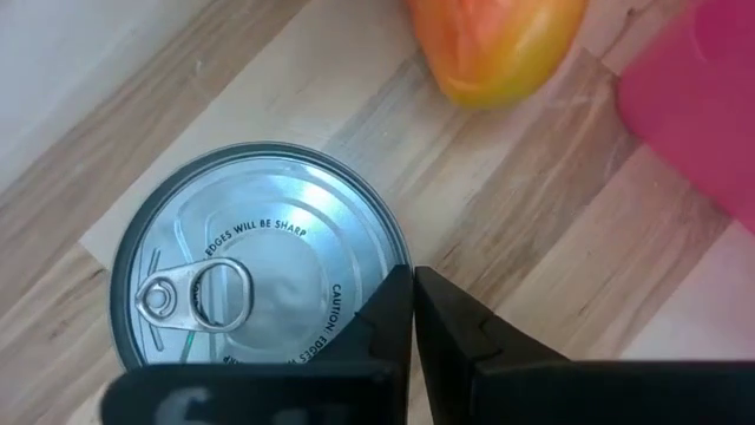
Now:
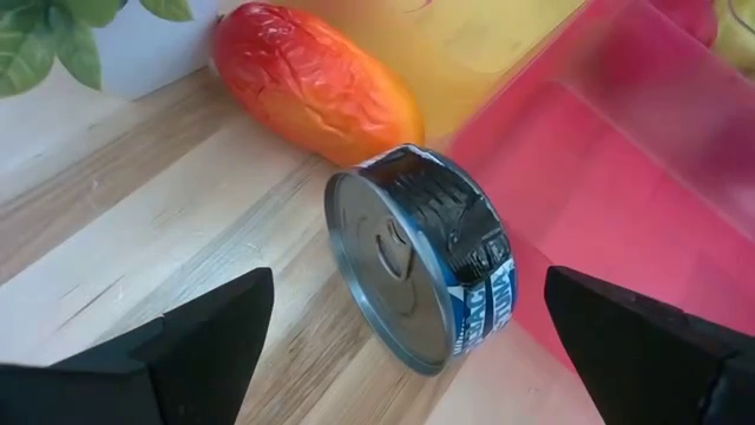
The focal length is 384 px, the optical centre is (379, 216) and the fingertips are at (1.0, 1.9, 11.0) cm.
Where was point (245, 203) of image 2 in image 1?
[368, 90]
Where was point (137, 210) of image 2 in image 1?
[249, 95]
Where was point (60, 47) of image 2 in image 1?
out of view
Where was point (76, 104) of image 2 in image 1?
out of view
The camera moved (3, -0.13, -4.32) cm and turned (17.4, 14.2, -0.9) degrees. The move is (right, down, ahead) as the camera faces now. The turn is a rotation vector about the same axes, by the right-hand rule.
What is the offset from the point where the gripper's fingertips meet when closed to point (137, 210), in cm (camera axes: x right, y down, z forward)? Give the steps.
Same point in image 1: (249, 95)
Lens distortion: small
With the camera's turn undone = (249, 95) rotated by (-17.4, -14.2, 0.9) degrees = (142, 206)
Disparity in x = 142 - 137 = 5 px, too small to triangulate
Depth by eye ≈ 17.7 cm
Right of the camera = (x - centre x) * depth / focal length = (137 - 379) * 17.7 / 384 = -11.2 cm
Down from the camera = (y - centre y) * depth / focal length = (210 - 216) * 17.7 / 384 = -0.3 cm
Offset = (right, down, depth) - fingertips = (-11.2, -0.3, 17.7) - (1.0, 1.9, 11.0) = (-12.2, -2.2, 6.7) cm
Between the fingers? no
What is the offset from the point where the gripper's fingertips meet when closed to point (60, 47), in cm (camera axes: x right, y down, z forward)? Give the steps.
Same point in image 1: out of view, so can't triangulate
Depth by eye ≈ 10.0 cm
Right of the camera = (x - centre x) * depth / focal length = (60 - 379) * 10.0 / 384 = -8.3 cm
Down from the camera = (y - centre y) * depth / focal length = (47 - 216) * 10.0 / 384 = -4.4 cm
Offset = (right, down, depth) - fingertips = (-8.3, -4.4, 10.0) - (1.0, 1.9, 11.0) = (-9.3, -6.3, -1.0) cm
Between the fingers? no
